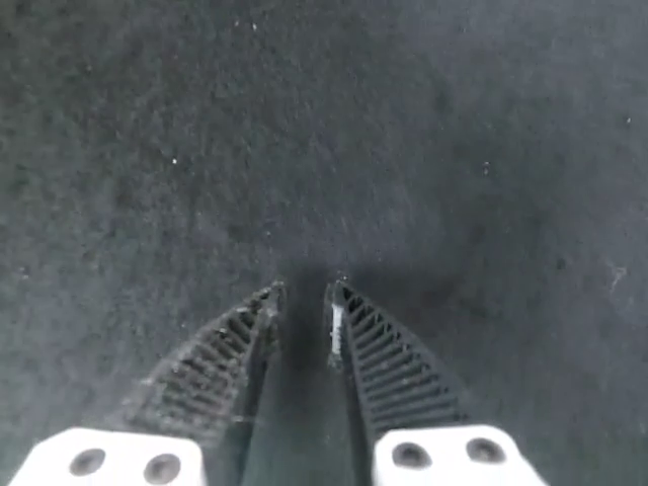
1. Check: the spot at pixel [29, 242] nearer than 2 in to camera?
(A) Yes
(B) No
B
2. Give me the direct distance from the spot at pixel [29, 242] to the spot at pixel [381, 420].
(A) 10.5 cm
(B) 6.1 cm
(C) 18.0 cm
A
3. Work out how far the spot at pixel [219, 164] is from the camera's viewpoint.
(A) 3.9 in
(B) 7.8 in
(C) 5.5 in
C
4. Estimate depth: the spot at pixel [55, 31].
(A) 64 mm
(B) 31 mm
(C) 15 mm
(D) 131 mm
D
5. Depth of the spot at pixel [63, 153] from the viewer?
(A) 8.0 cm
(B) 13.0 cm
B
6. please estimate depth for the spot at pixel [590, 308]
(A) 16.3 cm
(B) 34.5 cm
A
